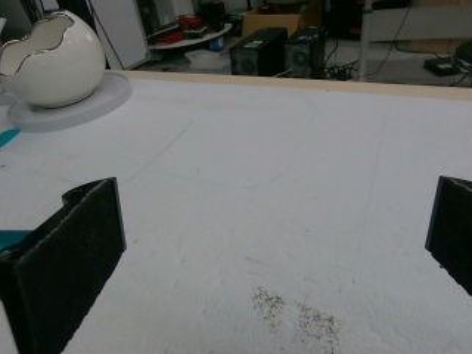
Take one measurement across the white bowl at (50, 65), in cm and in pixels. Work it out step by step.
Real span ≈ 12.4 cm
Edge pixels: (12, 92), (97, 36)
Span in pixels = √((97 − 12)² + (92 − 36)²) = 102 px
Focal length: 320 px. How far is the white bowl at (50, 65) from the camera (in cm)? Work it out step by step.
Distance = focal length × real span ÷ span in pixels = 320 × 12.4 ÷ 102 = 38.9 cm
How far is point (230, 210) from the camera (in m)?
0.248
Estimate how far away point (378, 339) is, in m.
0.160
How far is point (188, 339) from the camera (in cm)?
17.1
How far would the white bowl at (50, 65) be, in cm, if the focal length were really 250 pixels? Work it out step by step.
Distance = focal length × real span ÷ span in pixels = 250 × 12.4 ÷ 102 = 30.4 cm
